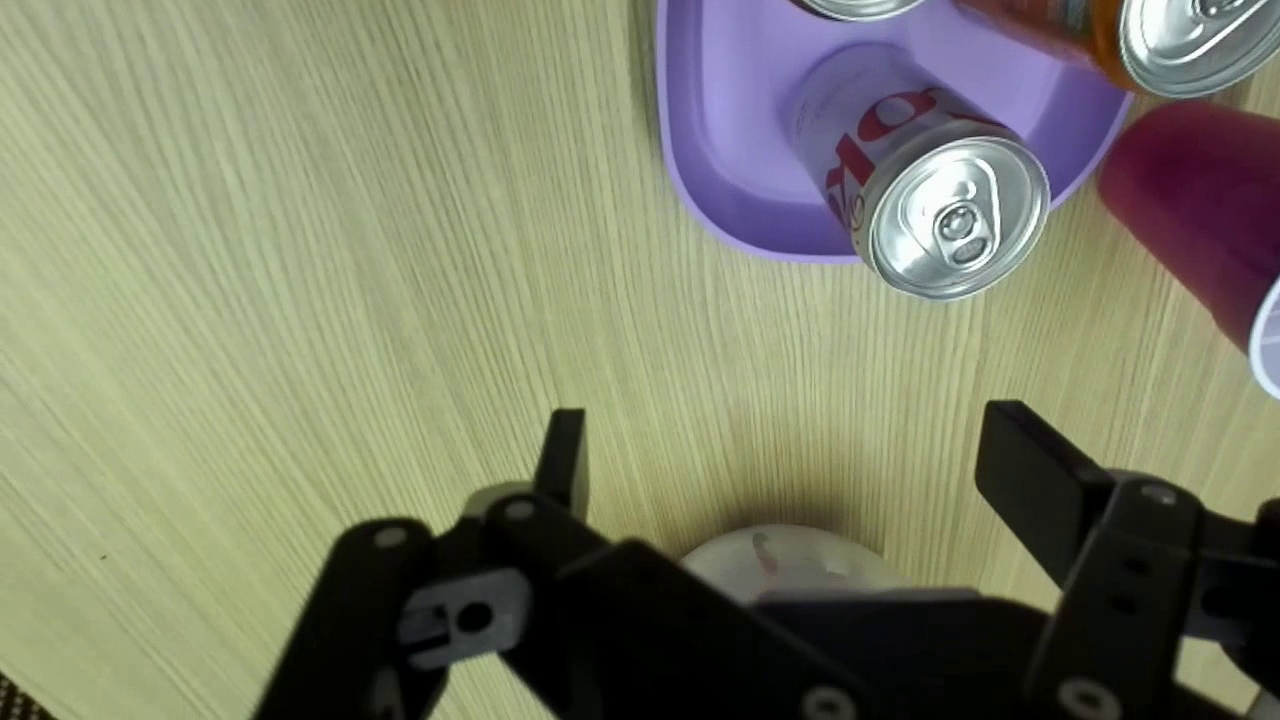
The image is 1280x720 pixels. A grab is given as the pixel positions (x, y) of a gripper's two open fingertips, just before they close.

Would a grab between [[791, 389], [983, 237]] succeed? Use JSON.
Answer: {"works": false, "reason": "finger_hits_object"}

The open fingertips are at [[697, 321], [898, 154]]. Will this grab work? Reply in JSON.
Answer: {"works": false, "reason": "finger_hits_object"}

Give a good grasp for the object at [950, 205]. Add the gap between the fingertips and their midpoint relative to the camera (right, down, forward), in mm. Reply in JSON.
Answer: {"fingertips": [[829, 262], [1017, 90]], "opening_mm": 78, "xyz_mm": [91, -57, 244]}

